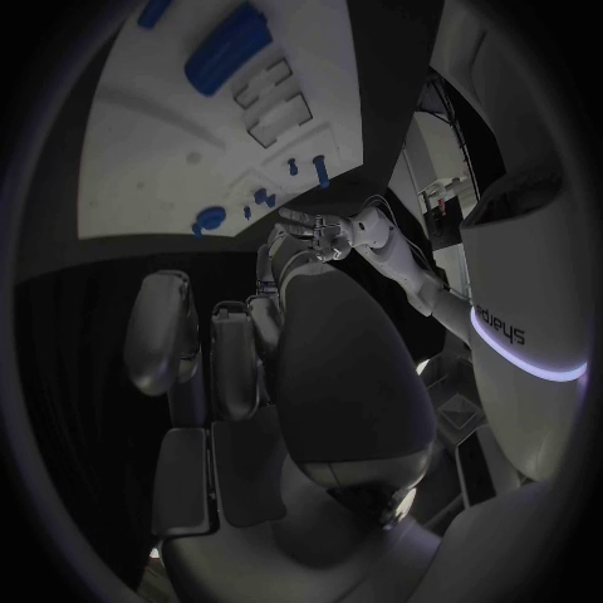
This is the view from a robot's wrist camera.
[request] Say whether the surface at column 421, row 305 is located less than 9 inches from the camera that shot this.
1) Yes
2) No
[reply] 2
[request] Nearer to camera: the surface at column 435, row 177, or the surface at column 191, row 195?
1) the surface at column 191, row 195
2) the surface at column 435, row 177
[reply] 1
[request] Distance, the surface at column 191, row 195 to the surface at column 421, row 305?
1) 25.2 inches
2) 45.6 inches
3) 13.9 inches
[reply] 1
[request] In this picture, how far from the camera is the surface at column 157, row 210?
1) 1.9 inches
2) 15.9 inches
3) 7.8 inches
4) 3.8 inches
[reply] 3
[request] What's the z-distance of the surface at column 308, row 212 from the camera?
1) 20.3 inches
2) 7.4 inches
3) 12.3 inches
[reply] 1
[request] From the camera, how far is the surface at column 182, row 248?
1) 14.7 inches
2) 6.9 inches
[reply] 1
[request] Camera distance of the surface at column 388, row 168?
1) 6.9 inches
2) 13.9 inches
3) 28.1 inches
[reply] 2
[request] How far apart are the surface at column 435, row 177 and the surface at column 308, row 212 in real space, point to point?
1) 55.3 inches
2) 82.3 inches
[reply] 1
